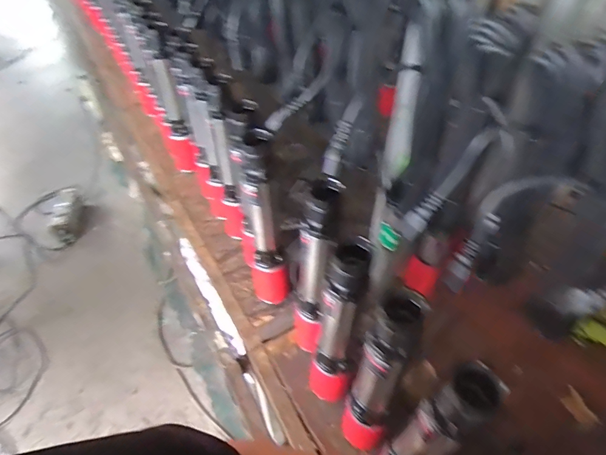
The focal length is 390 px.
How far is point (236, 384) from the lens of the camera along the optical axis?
813 millimetres

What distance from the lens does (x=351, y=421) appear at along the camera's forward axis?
2.507ft

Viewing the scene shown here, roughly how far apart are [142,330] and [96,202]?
2.667 feet

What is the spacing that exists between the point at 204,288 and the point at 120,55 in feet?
3.353

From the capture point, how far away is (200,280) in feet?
5.066

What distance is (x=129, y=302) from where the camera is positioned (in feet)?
5.960

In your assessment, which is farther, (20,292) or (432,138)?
(20,292)

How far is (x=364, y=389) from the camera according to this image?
1.993 ft

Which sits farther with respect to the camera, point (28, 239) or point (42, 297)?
point (28, 239)

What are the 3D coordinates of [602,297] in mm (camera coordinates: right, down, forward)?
(277, 64, 360)

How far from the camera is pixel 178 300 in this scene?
5.883 feet

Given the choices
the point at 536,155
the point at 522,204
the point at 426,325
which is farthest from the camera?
the point at 426,325

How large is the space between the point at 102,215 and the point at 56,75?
945 mm

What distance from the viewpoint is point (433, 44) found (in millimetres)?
473

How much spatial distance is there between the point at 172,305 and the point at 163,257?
0.251 meters

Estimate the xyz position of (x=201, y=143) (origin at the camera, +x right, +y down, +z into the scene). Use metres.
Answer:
(-0.270, -0.224, 1.038)

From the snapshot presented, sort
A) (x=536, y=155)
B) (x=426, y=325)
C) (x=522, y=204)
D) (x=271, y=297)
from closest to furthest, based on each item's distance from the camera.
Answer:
(x=536, y=155), (x=522, y=204), (x=426, y=325), (x=271, y=297)

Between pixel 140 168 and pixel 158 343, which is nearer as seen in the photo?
pixel 158 343

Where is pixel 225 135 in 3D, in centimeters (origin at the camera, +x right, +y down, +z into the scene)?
(-16.6, -19.6, 83.6)

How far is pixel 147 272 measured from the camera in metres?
1.891

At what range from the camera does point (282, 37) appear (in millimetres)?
839

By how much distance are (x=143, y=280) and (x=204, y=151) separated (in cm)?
105.8

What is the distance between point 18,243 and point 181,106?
157.2 centimetres
